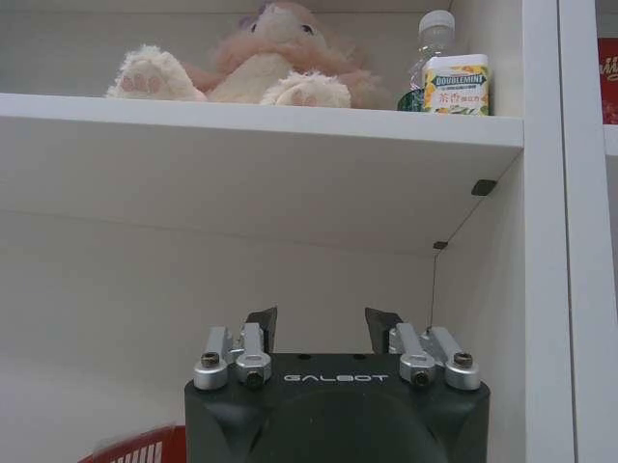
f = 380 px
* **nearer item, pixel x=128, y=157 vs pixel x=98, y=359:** Pixel x=128, y=157
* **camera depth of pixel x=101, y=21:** 59.3 centimetres
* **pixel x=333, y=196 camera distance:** 29.2 centimetres
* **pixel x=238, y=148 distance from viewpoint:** 24.0 centimetres
